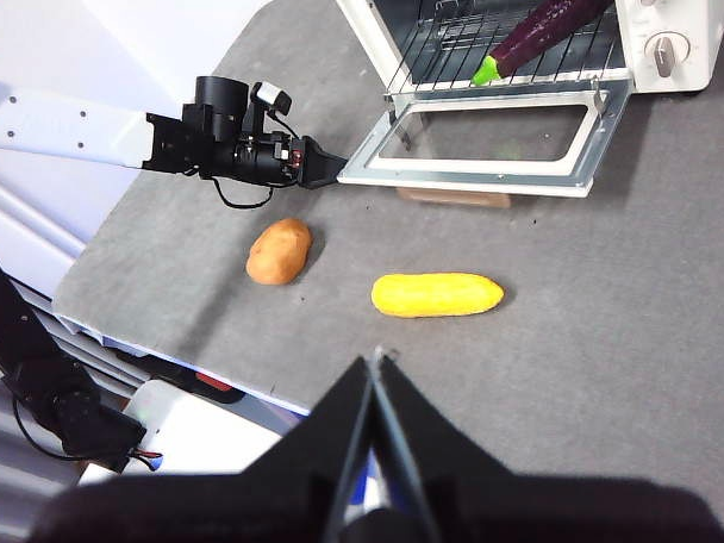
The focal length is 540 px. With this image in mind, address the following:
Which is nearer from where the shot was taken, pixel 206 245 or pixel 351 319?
pixel 351 319

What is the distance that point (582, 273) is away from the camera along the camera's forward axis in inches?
19.17

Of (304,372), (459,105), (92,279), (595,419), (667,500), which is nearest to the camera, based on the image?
(667,500)

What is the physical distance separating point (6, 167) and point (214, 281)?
99.2cm

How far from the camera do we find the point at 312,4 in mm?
1044

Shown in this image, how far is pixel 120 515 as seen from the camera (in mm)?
53

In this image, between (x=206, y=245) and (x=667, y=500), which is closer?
(x=667, y=500)

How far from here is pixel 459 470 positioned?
0.080 m

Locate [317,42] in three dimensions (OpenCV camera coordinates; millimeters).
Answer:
(-79, -407, 952)

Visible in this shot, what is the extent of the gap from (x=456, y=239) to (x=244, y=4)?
92.5cm

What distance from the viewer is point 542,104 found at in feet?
1.846

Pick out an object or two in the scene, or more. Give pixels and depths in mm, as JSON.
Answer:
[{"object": "eggplant", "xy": [544, 22], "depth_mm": 514}]

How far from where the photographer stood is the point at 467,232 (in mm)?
576

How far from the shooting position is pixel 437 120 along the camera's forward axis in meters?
0.693

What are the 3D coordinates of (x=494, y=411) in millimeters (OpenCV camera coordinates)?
(114, 121, 462)

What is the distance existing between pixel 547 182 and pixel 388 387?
40.8 cm

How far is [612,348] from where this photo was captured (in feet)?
1.446

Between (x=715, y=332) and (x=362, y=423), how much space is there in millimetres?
410
